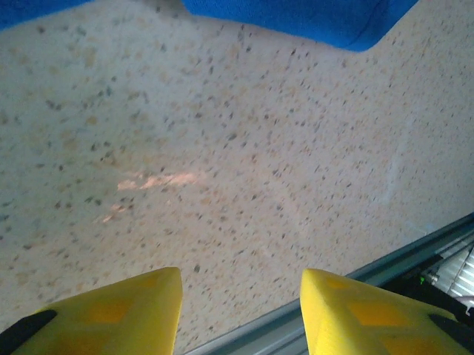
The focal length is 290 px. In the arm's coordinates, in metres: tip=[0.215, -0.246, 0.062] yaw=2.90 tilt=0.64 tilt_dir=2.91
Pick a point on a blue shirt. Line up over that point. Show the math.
Blue shirt: at (311, 18)
Where the gripper would land: (174, 212)
Offset right in the picture ≈ 0.068 m
Offset up in the picture ≈ 0.079 m
Picture right, in the arm's axes = (cos(yaw), sin(yaw)) = (cos(2.90), sin(2.90)) = (-0.971, 0.239)
Picture up, in the arm's axes = (-sin(yaw), cos(yaw)) = (-0.239, -0.971)
Move = offset right × picture right + offset up × picture up = 0.068 × (-0.971, 0.239) + 0.079 × (-0.239, -0.971) = (-0.085, -0.060) m
New position = tip + move = (0.215, -0.246) + (-0.085, -0.060) = (0.130, -0.306) m
Length of the move = √((-0.085)² + (-0.060)²) = 0.104 m
Lined up already (within 0.02 m)? 0.104 ≥ 0.02, so no
